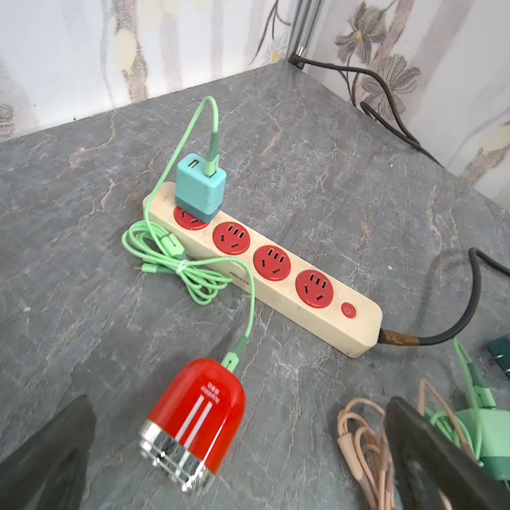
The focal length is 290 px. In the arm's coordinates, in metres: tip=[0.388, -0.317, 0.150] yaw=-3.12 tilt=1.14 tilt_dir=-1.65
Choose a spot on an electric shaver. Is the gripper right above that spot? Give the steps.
Electric shaver: at (197, 423)
Going straight down, the gripper lands at: (207, 447)
Offset right in the image ≈ -0.007 m
Offset up in the image ≈ 0.012 m
Image right, in the arm's axes = (cos(yaw), sin(yaw)) = (cos(-3.12), sin(-3.12)) = (-1.000, -0.022)
Image up, in the arm's axes = (-sin(yaw), cos(yaw)) = (0.022, -1.000)
Move = offset right × image right + offset up × image up = -0.007 × (-1.000, -0.022) + 0.012 × (0.022, -1.000) = (0.007, -0.012) m
Goal = tip + move = (0.388, -0.317) + (0.007, -0.012) = (0.395, -0.329) m
Length of the move = √(0.007² + (-0.012)²) = 0.014 m
Lined up (within 0.02 m)? 0.014 < 0.02, so yes
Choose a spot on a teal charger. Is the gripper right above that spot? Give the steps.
Teal charger: at (199, 188)
Going straight down, the gripper lands at: (207, 447)
Offset right in the image ≈ -0.022 m
Offset up in the image ≈ 0.172 m
Image right, in the arm's axes = (cos(yaw), sin(yaw)) = (cos(-3.12), sin(-3.12)) = (-1.000, -0.022)
Image up, in the arm's axes = (-sin(yaw), cos(yaw)) = (0.022, -1.000)
Move = offset right × image right + offset up × image up = -0.022 × (-1.000, -0.022) + 0.172 × (0.022, -1.000) = (0.026, -0.172) m
Goal = tip + move = (0.388, -0.317) + (0.026, -0.172) = (0.414, -0.489) m
Length of the move = √(0.026² + (-0.172)²) = 0.174 m
Lined up (within 0.02 m)? 0.174 ≥ 0.02, so no
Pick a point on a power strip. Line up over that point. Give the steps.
Power strip: at (361, 328)
Going straight down, the gripper lands at: (207, 447)
Offset right in the image ≈ 0.129 m
Offset up in the image ≈ 0.084 m
Image right, in the arm's axes = (cos(yaw), sin(yaw)) = (cos(-3.12), sin(-3.12)) = (-1.000, -0.022)
Image up, in the arm's axes = (-sin(yaw), cos(yaw)) = (0.022, -1.000)
Move = offset right × image right + offset up × image up = 0.129 × (-1.000, -0.022) + 0.084 × (0.022, -1.000) = (-0.127, -0.087) m
Goal = tip + move = (0.388, -0.317) + (-0.127, -0.087) = (0.261, -0.404) m
Length of the move = √((-0.127)² + (-0.087)²) = 0.154 m
Lined up before the move (within 0.02 m)? 0.154 ≥ 0.02, so no
